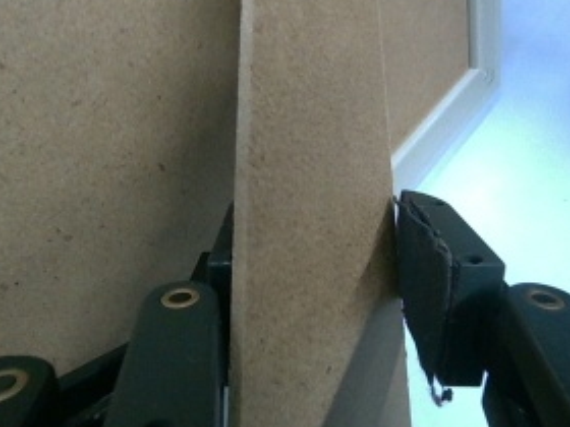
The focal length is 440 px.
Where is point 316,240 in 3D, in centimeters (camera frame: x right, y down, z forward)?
(0.6, 0.5, 8.1)

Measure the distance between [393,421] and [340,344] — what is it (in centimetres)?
2.2

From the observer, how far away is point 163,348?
61 millimetres

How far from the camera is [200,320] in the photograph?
0.067 m

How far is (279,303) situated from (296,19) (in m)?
0.057

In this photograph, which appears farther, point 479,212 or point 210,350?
point 479,212

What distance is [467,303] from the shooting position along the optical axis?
7.2 centimetres

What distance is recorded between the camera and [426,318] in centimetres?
7.9

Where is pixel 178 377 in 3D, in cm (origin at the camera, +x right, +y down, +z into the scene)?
(-1.3, 2.1, 5.6)

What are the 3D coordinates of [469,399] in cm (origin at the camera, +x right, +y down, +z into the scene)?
(6.8, 6.8, 16.0)

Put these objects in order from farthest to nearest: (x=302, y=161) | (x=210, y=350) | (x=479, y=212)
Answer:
(x=479, y=212)
(x=302, y=161)
(x=210, y=350)

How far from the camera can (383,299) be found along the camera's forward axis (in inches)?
3.48

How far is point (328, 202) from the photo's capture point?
0.085m

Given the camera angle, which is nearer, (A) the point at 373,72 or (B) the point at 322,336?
(B) the point at 322,336

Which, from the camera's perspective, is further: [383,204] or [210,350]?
[383,204]

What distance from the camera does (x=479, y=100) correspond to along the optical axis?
0.226 m

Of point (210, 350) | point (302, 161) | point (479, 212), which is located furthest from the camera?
point (479, 212)

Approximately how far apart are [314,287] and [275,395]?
1.9 centimetres

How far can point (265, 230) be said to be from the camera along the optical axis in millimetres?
76

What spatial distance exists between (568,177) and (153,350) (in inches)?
8.65

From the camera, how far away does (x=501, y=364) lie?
68mm

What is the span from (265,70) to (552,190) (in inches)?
7.13
